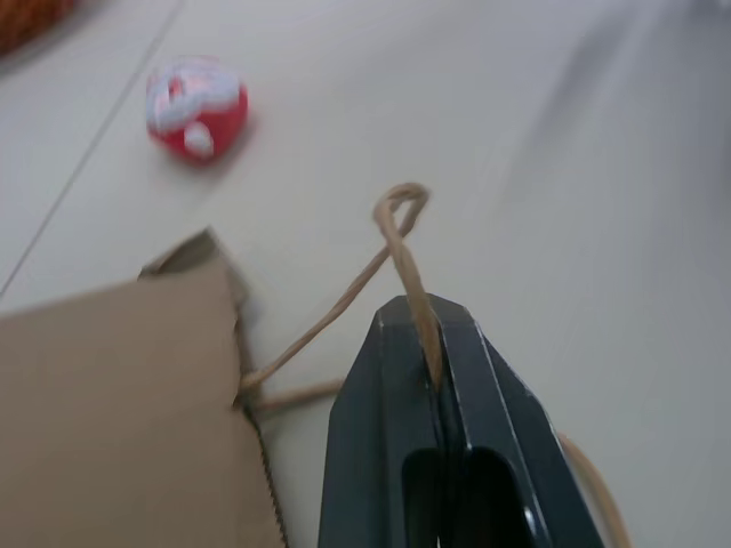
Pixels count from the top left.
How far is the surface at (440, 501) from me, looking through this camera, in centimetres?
Roughly 6.1 centimetres.
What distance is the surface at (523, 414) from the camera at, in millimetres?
61 millimetres from the camera.
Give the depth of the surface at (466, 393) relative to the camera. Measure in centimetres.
The camera is 6.2 centimetres from the surface at (466, 393).
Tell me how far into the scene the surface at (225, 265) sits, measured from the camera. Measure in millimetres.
Close to 187 millimetres.
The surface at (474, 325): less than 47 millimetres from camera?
no
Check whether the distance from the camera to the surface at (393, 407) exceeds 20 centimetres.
no
